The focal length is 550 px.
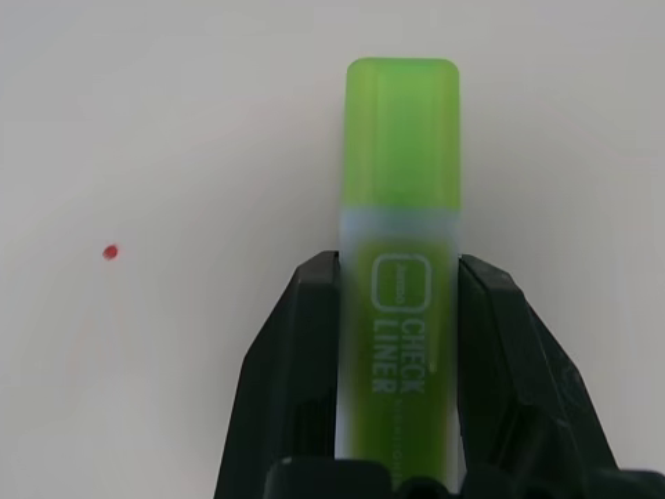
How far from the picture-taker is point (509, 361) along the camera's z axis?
0.083 m

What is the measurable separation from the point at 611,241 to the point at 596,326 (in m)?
0.021

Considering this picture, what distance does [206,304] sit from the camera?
5.78 inches

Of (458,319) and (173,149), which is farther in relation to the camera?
(173,149)

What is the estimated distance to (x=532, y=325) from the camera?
90 mm

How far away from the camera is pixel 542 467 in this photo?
0.240 ft

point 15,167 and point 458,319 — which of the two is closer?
point 458,319

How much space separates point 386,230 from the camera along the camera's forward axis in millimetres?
106

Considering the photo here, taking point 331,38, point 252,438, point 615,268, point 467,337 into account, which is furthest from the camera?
point 331,38

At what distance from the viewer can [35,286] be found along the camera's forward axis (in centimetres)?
15.9

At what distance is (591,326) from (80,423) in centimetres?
13.2

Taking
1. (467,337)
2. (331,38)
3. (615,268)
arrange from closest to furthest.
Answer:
(467,337), (615,268), (331,38)

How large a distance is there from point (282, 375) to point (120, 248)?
0.308 ft

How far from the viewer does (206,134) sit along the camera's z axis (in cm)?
16.0

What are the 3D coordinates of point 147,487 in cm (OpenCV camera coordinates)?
(-4.6, 6.0, 13.9)

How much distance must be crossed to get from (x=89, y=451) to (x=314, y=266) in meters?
0.086

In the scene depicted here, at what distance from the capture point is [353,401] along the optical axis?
10.4 cm

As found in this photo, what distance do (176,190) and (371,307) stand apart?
7.9 centimetres

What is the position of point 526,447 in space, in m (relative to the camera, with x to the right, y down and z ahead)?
(0.028, 0.029, 0.077)

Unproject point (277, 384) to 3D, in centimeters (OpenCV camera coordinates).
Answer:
(-0.8, 2.0, 8.0)

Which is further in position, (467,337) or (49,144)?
(49,144)

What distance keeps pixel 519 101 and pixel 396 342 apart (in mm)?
77

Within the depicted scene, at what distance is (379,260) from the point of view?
105 mm
